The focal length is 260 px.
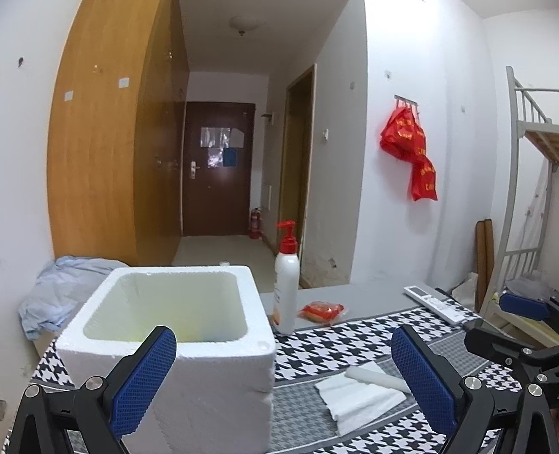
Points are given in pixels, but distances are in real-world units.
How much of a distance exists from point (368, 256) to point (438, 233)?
0.676 meters

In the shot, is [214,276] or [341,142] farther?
[341,142]

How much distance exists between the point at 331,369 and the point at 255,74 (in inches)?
163.26

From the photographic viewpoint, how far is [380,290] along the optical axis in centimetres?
63.1

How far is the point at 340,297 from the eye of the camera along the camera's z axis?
585 millimetres

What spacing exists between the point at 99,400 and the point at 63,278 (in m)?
1.417

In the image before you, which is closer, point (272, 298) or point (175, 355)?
point (175, 355)

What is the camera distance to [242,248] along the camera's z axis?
338.5cm

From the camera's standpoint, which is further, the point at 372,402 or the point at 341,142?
the point at 341,142

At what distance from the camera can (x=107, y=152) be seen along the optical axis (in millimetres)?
1123

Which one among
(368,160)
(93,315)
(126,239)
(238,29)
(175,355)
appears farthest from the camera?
(238,29)

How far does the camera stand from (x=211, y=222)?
152.32 inches

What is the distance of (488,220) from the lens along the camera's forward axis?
1.855m

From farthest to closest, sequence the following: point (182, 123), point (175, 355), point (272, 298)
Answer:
1. point (182, 123)
2. point (272, 298)
3. point (175, 355)

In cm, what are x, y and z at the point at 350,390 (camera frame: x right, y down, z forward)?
(9.9, 22.6, 29.9)

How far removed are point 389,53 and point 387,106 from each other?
40.1 centimetres

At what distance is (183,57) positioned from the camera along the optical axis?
95.12 inches

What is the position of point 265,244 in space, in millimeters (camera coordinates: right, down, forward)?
(-195, 247, 3585)

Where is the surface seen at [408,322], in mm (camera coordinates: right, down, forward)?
(276, 198, 476)

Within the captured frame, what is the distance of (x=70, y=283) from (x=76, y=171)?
608 mm

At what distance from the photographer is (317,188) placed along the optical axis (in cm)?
205.7

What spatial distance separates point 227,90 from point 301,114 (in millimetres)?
1533

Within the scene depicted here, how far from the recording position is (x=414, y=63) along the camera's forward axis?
1355 millimetres
